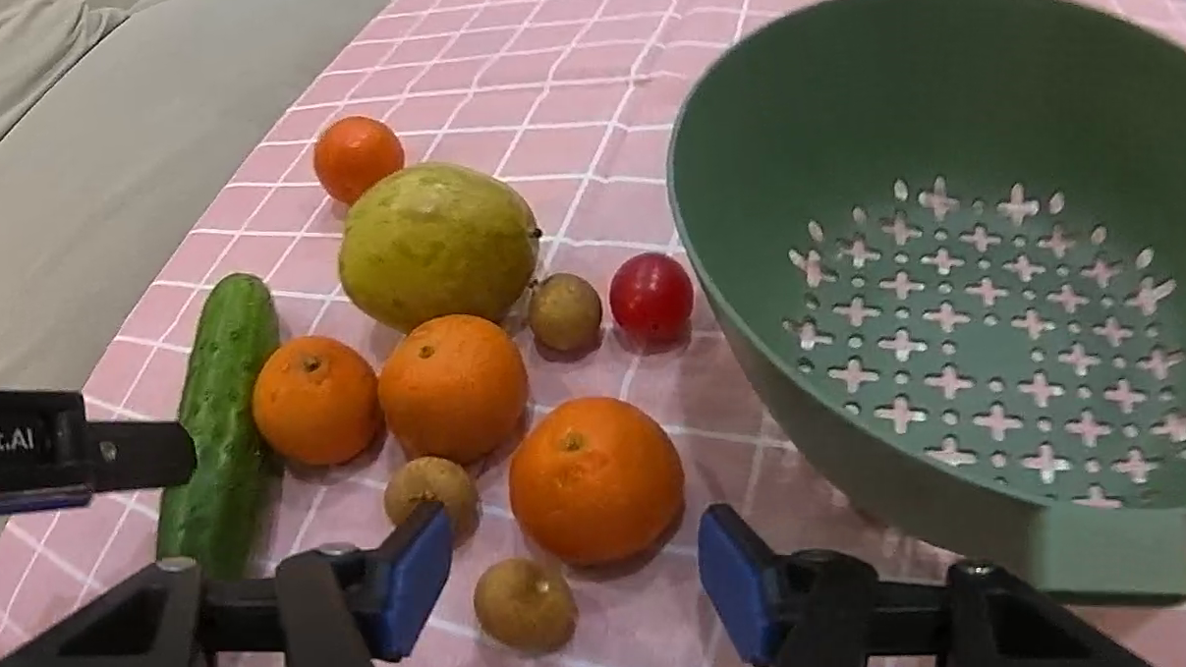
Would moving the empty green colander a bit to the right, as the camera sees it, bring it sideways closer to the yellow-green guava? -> no
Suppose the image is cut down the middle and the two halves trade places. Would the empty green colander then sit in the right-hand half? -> no
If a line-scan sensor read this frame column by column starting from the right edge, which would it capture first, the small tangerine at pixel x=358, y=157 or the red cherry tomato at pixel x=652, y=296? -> the red cherry tomato
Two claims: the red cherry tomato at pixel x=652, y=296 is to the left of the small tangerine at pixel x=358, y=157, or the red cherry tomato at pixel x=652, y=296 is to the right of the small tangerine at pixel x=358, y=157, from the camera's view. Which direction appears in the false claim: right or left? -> left
